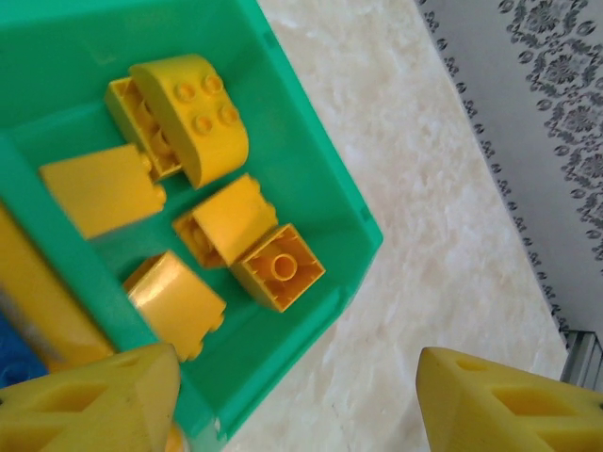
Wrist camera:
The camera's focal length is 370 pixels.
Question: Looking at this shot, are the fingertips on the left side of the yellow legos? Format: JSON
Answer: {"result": false}

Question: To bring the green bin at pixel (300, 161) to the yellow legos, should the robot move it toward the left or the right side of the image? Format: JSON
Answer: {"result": "left"}

